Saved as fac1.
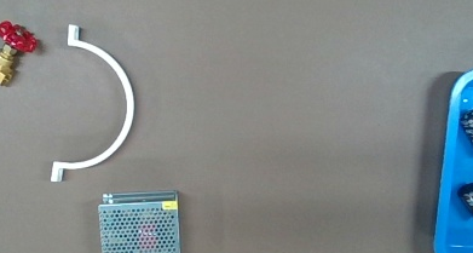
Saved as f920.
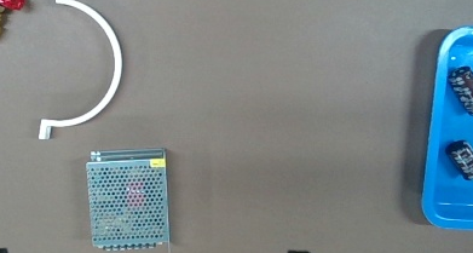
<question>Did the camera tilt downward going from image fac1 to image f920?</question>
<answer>yes</answer>
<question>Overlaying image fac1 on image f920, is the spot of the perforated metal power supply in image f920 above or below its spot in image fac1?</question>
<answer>above</answer>
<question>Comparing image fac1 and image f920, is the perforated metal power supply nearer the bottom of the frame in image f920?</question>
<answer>no</answer>
